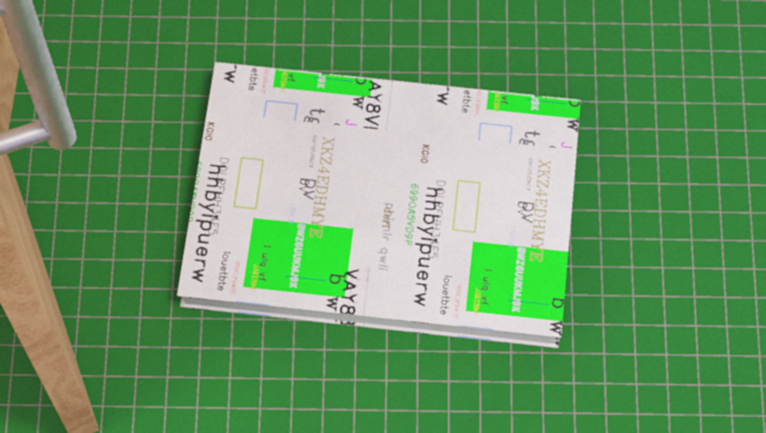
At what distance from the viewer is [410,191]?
99.0 centimetres

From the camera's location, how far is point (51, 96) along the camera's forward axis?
2.248 feet

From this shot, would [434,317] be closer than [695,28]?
Yes

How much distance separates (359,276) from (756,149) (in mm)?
222

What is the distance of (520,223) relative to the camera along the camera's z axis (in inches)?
38.72

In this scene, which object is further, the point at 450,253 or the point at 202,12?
the point at 202,12

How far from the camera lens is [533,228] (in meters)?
0.98

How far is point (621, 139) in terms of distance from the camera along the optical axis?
1.02m

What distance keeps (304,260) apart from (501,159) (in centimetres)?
11.4

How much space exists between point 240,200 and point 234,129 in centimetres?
4.0

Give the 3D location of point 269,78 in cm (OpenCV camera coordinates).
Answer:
(-5.9, -7.2, 101.4)

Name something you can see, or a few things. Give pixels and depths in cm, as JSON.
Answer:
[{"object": "book", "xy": [383, 205], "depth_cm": 98.7}]

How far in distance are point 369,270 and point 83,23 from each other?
0.702 feet

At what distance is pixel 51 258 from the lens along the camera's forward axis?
3.258 feet

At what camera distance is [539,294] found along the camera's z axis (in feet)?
3.18

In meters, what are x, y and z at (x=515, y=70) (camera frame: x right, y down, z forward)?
(0.070, -0.077, 1.035)

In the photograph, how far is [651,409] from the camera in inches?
37.97
